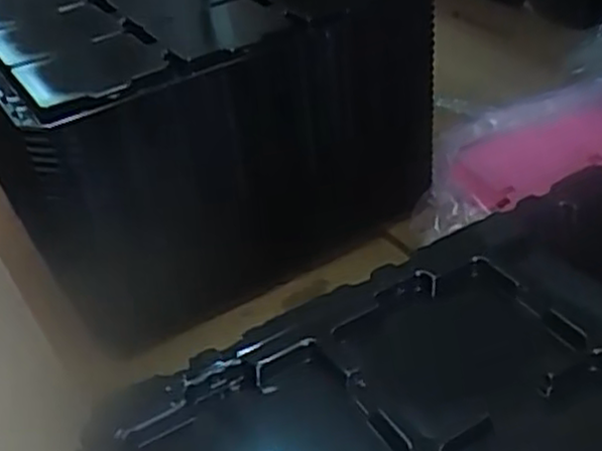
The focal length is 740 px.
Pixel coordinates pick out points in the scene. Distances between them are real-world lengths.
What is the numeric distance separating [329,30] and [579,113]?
0.306 m

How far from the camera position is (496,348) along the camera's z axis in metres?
0.384

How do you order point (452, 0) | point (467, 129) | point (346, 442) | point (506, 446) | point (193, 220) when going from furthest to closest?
point (452, 0) → point (467, 129) → point (193, 220) → point (346, 442) → point (506, 446)

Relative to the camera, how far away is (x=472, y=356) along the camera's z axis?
1.256 feet

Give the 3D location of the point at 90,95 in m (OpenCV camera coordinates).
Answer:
(-0.140, -0.087, 0.501)

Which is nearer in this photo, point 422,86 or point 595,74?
point 422,86

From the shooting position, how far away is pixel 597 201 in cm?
42.4

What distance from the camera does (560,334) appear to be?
35.8cm

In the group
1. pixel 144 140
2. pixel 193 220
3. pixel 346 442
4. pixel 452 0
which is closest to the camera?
pixel 346 442

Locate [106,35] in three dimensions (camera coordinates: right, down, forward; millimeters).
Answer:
(-155, -152, 601)

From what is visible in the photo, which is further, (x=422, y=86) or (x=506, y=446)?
(x=422, y=86)

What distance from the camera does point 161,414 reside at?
329 mm

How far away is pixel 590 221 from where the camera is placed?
0.420 m

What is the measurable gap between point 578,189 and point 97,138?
11.93 inches

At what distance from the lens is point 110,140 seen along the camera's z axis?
19.52 inches

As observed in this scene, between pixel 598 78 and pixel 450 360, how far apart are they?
1.519 feet

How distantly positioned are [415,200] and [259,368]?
14.06 inches

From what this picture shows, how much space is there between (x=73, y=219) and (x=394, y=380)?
30.9 cm

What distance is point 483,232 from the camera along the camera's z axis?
407mm

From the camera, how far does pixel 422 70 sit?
0.604 meters

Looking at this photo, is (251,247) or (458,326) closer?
(458,326)

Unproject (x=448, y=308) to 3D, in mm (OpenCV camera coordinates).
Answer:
(78, 44, 391)

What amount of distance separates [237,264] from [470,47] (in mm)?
614
